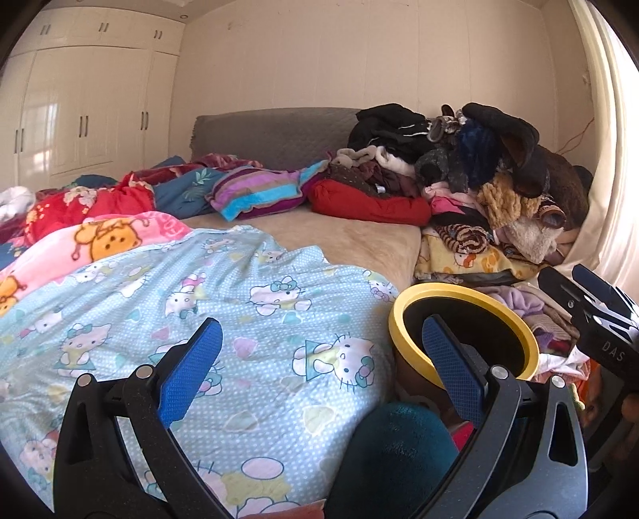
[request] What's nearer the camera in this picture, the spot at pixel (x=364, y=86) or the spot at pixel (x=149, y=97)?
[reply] spot at pixel (x=364, y=86)
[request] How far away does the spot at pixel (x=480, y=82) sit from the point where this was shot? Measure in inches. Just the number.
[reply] 45.5
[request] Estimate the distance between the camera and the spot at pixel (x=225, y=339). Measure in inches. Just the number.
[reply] 11.6
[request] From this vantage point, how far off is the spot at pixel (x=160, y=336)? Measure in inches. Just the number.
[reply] 10.9
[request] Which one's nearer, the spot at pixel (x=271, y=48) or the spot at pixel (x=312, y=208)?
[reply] spot at pixel (x=312, y=208)
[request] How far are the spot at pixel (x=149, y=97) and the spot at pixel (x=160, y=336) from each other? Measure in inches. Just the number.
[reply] 120.4
